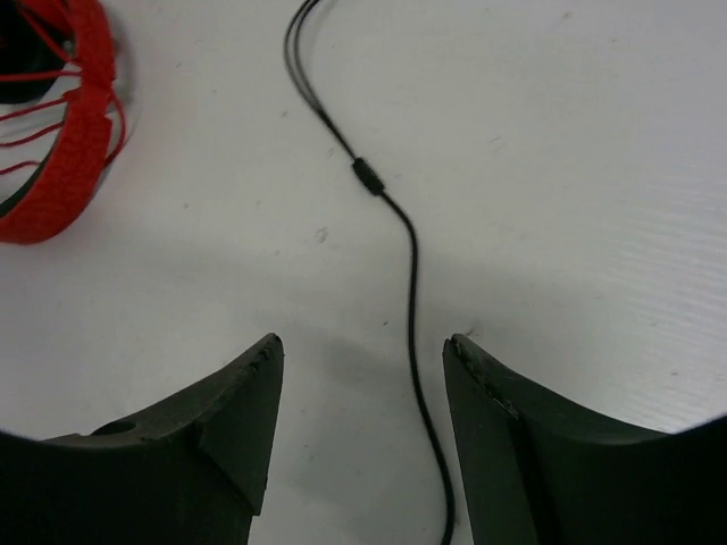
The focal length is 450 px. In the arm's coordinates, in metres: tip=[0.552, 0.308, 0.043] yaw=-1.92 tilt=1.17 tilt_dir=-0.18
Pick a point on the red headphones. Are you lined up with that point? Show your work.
Red headphones: at (57, 193)
Going straight down, the gripper lands at: (408, 361)
Offset right in the picture ~ -0.219 m
Offset up in the picture ~ 0.112 m
Picture right, in the arm's axes = (cos(yaw), sin(yaw)) = (cos(-1.92), sin(-1.92)) = (-0.342, -0.940)
Picture up, in the arm's axes = (-sin(yaw), cos(yaw)) = (0.940, -0.342)
Move = offset right * picture right + offset up * picture up = -0.219 * (-0.342, -0.940) + 0.112 * (0.940, -0.342) = (0.180, 0.168) m
New position = tip + move = (0.552, 0.308) + (0.180, 0.168) = (0.732, 0.476) m
Length of the move = sqrt(0.180**2 + 0.168**2) = 0.246 m
Lined up (within 0.02 m)? 0.246 >= 0.02, so no
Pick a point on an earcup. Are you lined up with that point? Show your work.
Earcup: at (26, 53)
Going straight down, the gripper lands at: (408, 361)
Offset right in the picture ~ -0.286 m
Offset up in the picture ~ 0.242 m
Picture right, in the arm's axes = (cos(yaw), sin(yaw)) = (cos(-1.92), sin(-1.92)) = (-0.342, -0.940)
Picture up, in the arm's axes = (-sin(yaw), cos(yaw)) = (0.940, -0.342)
Move = offset right * picture right + offset up * picture up = -0.286 * (-0.342, -0.940) + 0.242 * (0.940, -0.342) = (0.325, 0.186) m
New position = tip + move = (0.552, 0.308) + (0.325, 0.186) = (0.877, 0.494) m
Length of the move = sqrt(0.325**2 + 0.186**2) = 0.374 m
Lined up (within 0.02 m)? 0.374 >= 0.02, so no
